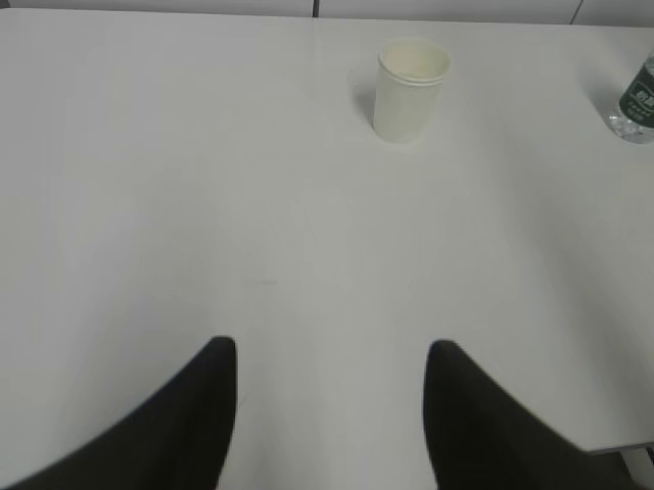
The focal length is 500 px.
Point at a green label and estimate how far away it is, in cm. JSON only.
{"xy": [637, 102], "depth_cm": 54.2}
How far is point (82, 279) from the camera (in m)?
0.395
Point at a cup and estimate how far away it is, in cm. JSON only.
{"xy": [414, 65], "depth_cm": 51.7}
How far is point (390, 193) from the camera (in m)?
0.486
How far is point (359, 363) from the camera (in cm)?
37.2
